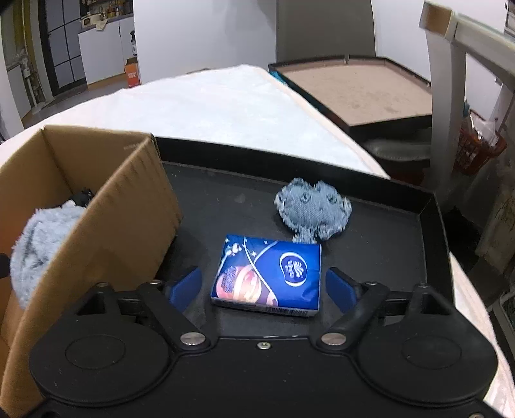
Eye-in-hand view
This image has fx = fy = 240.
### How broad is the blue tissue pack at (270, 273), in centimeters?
7.0 cm

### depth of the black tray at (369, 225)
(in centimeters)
20.9 cm

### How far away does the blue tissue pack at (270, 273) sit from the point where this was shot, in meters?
0.156 m

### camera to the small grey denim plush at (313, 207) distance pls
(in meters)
0.197 m

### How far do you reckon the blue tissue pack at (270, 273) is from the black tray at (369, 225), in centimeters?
11.2 cm

